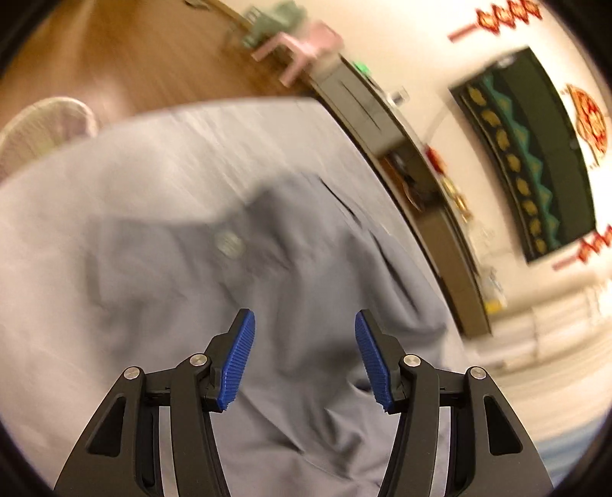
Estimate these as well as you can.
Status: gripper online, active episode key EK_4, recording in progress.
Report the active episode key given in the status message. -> EK_4
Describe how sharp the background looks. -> Blurry and out of focus
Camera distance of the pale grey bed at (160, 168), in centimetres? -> about 17.2 centimetres
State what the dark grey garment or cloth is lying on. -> The dark grey cloth is lying on a pale grey surface that looks like a bed.
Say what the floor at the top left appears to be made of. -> The floor appears to be made of wood or a wood-look material.
